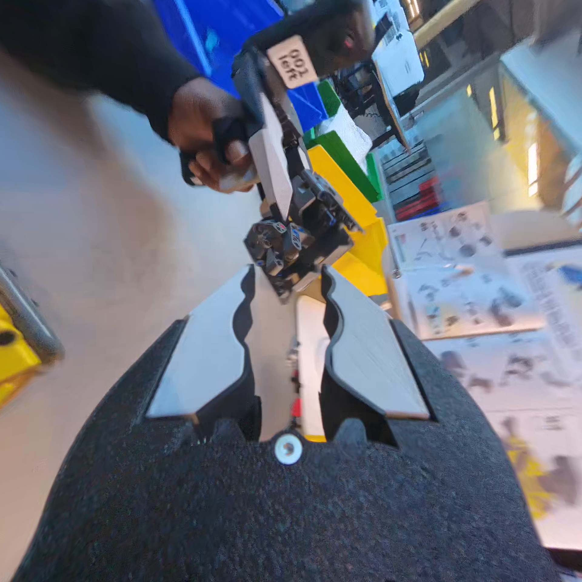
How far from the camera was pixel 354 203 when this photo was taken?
0.572 metres

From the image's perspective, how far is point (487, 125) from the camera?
426.1 centimetres

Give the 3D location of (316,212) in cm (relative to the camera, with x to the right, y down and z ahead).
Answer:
(1.7, -5.5, 17.0)

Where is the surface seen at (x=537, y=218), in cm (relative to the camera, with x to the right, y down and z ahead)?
(32.4, -9.5, 32.0)

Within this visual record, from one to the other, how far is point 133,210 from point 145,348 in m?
0.143

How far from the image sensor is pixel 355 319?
93 millimetres

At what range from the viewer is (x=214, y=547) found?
0.039 meters

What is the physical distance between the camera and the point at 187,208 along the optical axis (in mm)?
306

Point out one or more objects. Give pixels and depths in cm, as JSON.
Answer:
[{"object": "assembly", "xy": [292, 248], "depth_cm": 14.0}]

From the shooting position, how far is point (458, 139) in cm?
448.9

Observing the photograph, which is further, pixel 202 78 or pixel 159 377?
pixel 202 78

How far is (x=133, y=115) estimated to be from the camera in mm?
281

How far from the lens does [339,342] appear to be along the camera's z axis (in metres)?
0.083

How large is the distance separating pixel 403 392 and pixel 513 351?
0.962 feet

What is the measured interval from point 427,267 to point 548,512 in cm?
25.8

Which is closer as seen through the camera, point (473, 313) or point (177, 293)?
point (177, 293)

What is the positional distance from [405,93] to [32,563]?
6.493 m

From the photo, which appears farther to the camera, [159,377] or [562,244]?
[562,244]
